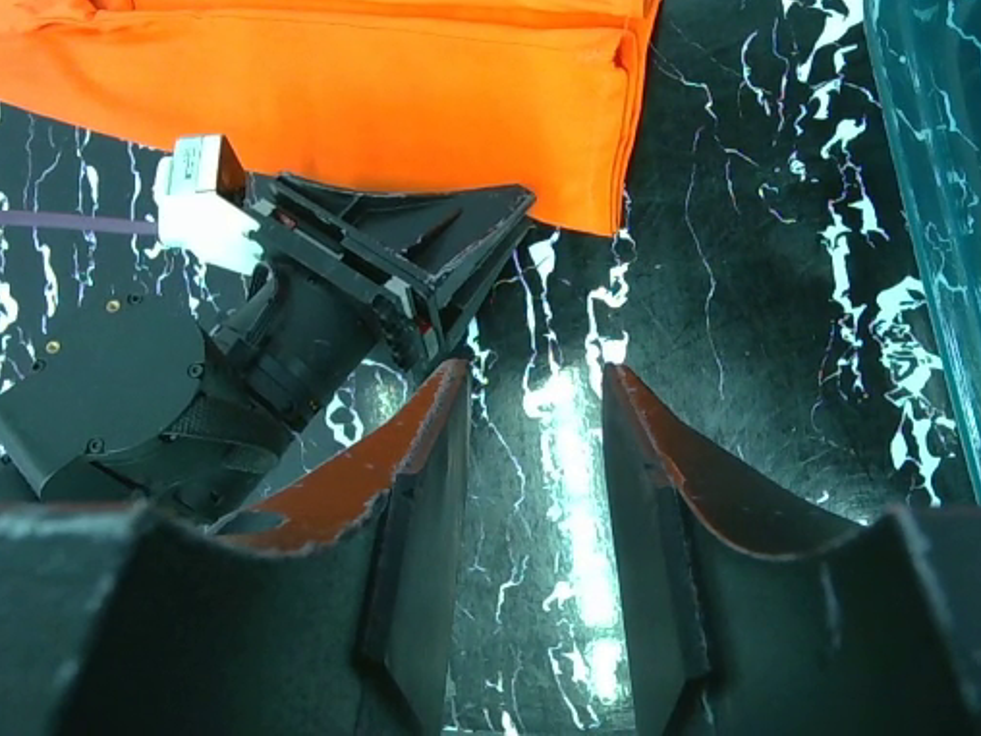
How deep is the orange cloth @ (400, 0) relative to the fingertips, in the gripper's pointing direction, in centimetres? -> 31.4 centimetres.
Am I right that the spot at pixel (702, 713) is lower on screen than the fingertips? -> Yes.
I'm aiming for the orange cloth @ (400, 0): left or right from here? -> Left.
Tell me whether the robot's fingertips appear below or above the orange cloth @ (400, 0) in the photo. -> Below.
